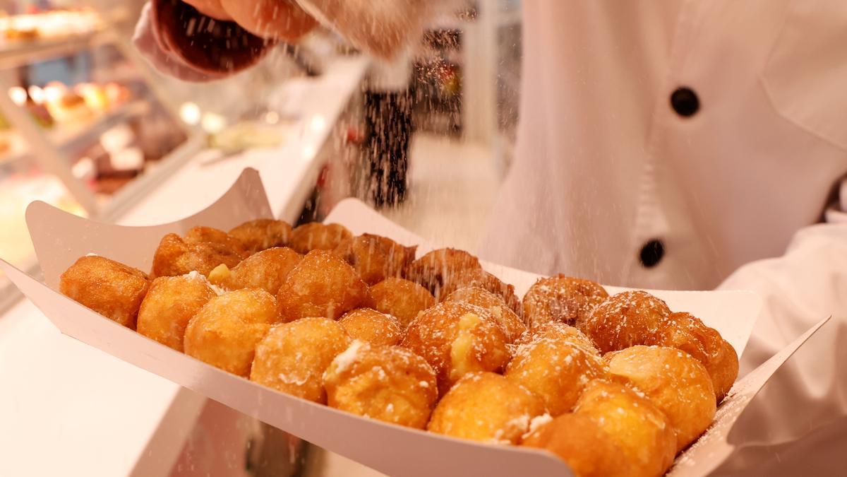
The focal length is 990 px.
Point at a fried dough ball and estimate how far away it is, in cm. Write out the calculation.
Pixel: (486, 410)
Endpoints: (432, 413), (543, 406)
Span in pixels = sqrt((543 - 432)**2 + (413 - 406)**2) = 111 px
Physical span ~ 4.2 cm
Depth = focal length * physical span / span in pixels = 990 * 4.2 / 111 = 37.5 cm
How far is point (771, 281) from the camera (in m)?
0.531
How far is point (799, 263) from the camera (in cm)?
53.5
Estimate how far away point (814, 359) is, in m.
0.515
